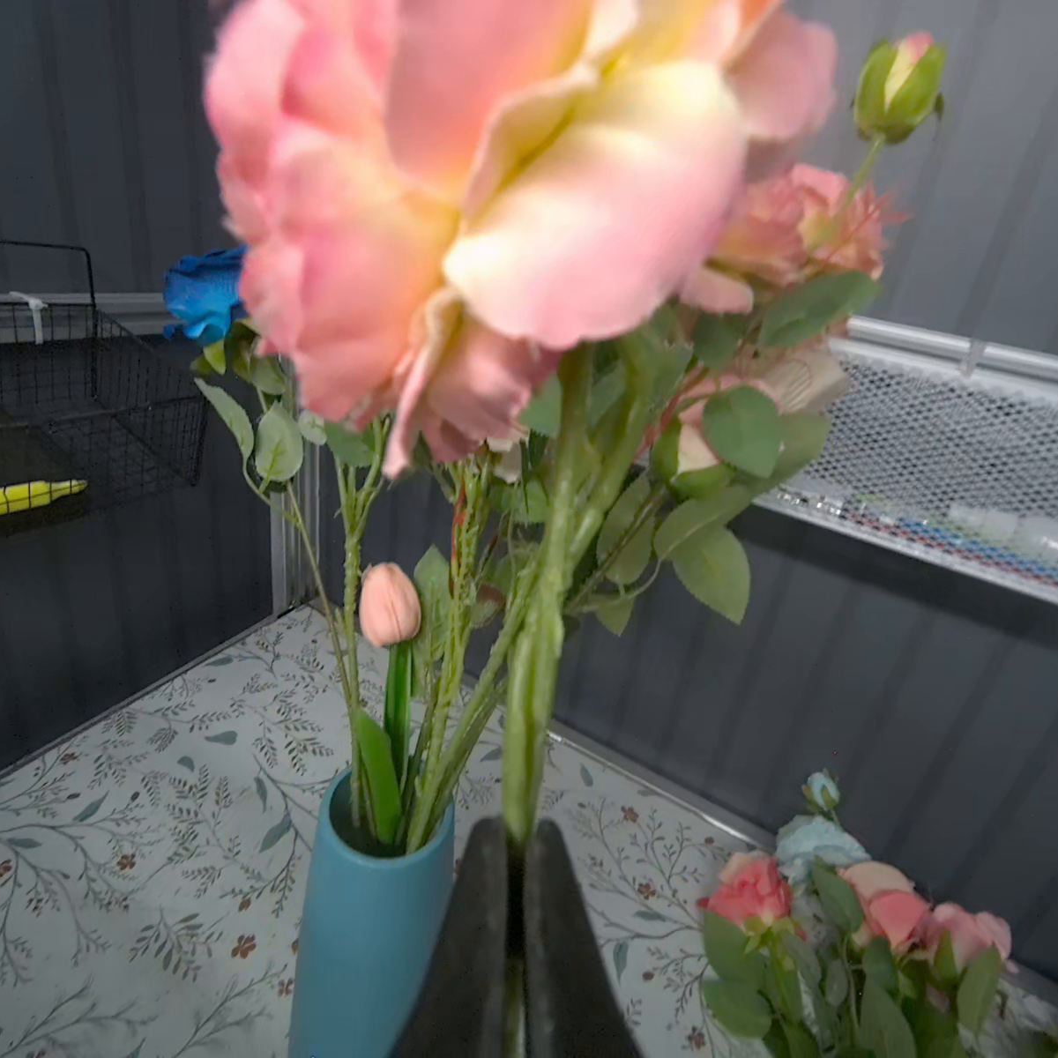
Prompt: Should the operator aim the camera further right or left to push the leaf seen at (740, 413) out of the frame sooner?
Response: Left

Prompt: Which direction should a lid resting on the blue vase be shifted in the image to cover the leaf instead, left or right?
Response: Right

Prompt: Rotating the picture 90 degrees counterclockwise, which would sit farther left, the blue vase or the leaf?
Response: The leaf

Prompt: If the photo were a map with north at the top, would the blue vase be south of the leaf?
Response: Yes

